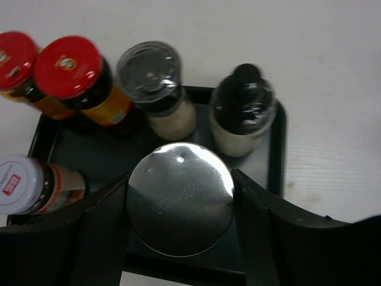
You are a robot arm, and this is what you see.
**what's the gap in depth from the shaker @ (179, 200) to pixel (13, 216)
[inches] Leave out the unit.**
7.3

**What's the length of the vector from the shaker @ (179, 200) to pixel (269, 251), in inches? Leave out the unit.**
2.1

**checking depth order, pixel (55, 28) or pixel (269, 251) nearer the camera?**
pixel (269, 251)

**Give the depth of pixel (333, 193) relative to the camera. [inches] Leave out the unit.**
11.2

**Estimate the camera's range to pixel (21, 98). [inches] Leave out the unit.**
9.6

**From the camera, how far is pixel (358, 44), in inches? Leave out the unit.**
13.1

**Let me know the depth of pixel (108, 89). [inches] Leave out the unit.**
9.5

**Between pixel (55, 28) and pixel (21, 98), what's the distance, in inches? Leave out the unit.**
9.3

